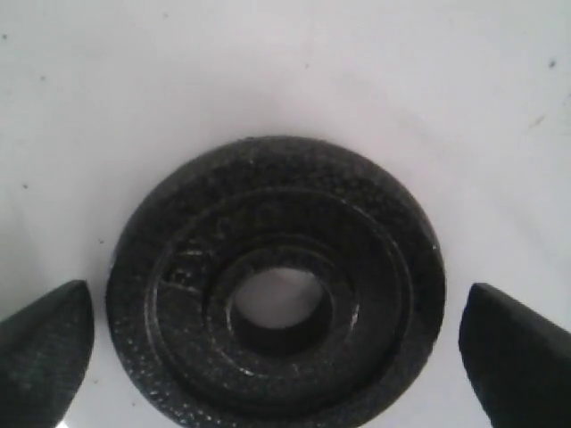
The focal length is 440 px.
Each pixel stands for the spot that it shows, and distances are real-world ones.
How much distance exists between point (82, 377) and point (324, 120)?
9.2 cm

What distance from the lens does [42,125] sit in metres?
0.12

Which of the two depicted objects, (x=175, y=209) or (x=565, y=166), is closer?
(x=175, y=209)

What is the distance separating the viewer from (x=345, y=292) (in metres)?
0.12

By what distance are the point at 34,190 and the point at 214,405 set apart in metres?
0.08

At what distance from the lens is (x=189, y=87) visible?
0.12 meters

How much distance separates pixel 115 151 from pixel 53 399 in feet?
0.20

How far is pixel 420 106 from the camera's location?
12.2cm

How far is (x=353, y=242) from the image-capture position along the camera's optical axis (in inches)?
4.56

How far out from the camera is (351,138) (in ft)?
0.40

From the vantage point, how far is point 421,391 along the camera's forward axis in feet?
0.49

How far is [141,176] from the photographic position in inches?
4.77

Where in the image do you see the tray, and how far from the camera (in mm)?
(267, 53), 115 mm

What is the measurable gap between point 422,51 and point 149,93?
0.240 ft

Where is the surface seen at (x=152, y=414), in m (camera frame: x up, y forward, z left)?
(-0.070, 0.142, 0.042)

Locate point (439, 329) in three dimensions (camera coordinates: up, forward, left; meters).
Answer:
(-0.038, 0.124, -0.044)
